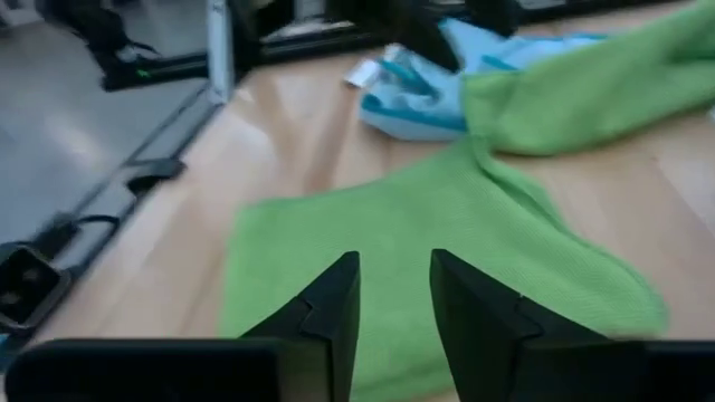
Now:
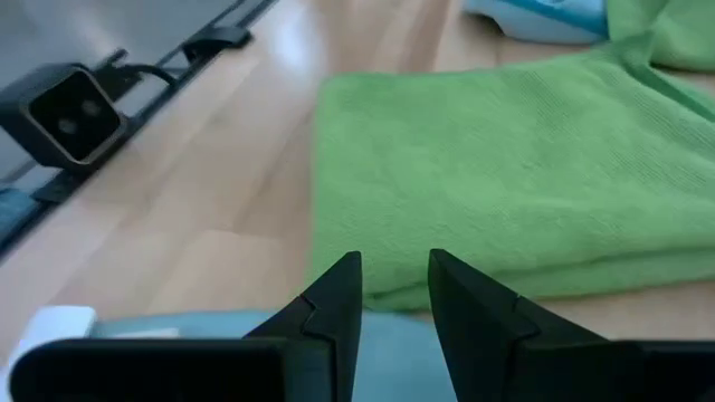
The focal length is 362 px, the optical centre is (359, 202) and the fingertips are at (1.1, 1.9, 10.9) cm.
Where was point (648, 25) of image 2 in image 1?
[495, 121]
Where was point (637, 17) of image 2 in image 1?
[486, 115]
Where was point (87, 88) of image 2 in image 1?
[28, 259]
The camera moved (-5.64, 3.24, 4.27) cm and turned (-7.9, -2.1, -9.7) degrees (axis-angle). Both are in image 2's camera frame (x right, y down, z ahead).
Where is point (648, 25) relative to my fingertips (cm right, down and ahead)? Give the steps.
Match in image 1: (495, 121)
Lens distortion: small
Without the rotation = (495, 121) rotated by (7.9, 2.1, 9.7) degrees = (533, 92)
Parallax in x = 533 - 648 = -115 px
Pixels from centre = 533 - 359 = 174 px
Depth = (focal length * move right - pixels from centre * move ahead) / parallax = (362 * (-5.64) - 174 * 4.27) / (-115) = (-2041.68 - 742.98) / (-115) = -2784.66 / (-115) = 24.2 cm
Right of the camera ~ 19.6 cm
Down from the camera ~ -12.1 cm
Offset = (right, down, depth) - fingertips = (19.6, -12.1, 24.2) - (1.1, 1.9, 10.9) = (18.5, -14.0, 13.3) cm
Would closing now pinch that exact spot? no
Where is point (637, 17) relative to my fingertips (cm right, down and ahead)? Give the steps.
Match in image 1: (486, 115)
Lens distortion: small
Without the rotation = (486, 115) rotated by (7.9, 2.1, 9.7) degrees = (525, 84)
Parallax in x = 525 - 637 = -112 px
Pixels from centre = 525 - 359 = 166 px
Depth = (focal length * move right - pixels from centre * move ahead) / parallax = (362 * (-5.64) - 166 * 4.27) / (-112) = (-2041.68 - 708.82) / (-112) = -2750.5 / (-112) = 24.6 cm
Right of the camera ~ 19.2 cm
Down from the camera ~ -12.8 cm
Offset = (right, down, depth) - fingertips = (19.2, -12.8, 24.6) - (1.1, 1.9, 10.9) = (18.1, -14.7, 13.7) cm
Would closing now pinch that exact spot? no
